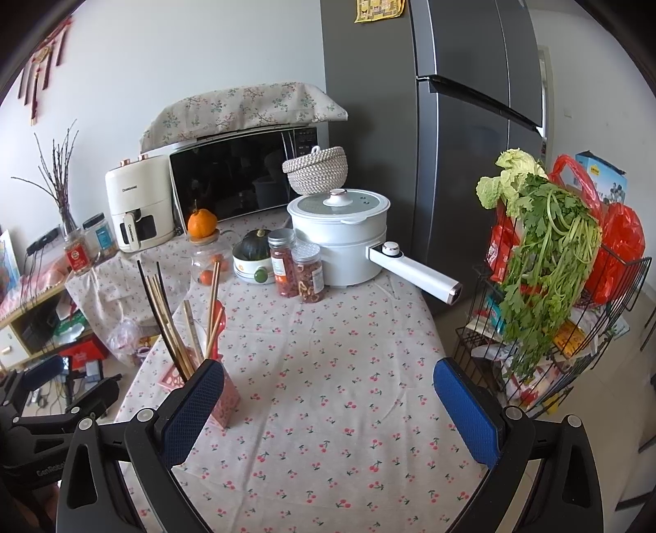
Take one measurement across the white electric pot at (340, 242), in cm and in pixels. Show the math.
Real span ≈ 20.2 cm
Opposite edges: (369, 279), (382, 195)
Span in pixels = √((382 − 369)² + (279 − 195)²) = 85 px
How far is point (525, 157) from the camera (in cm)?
24.7
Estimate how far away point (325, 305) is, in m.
0.54
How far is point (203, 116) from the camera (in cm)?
48.8
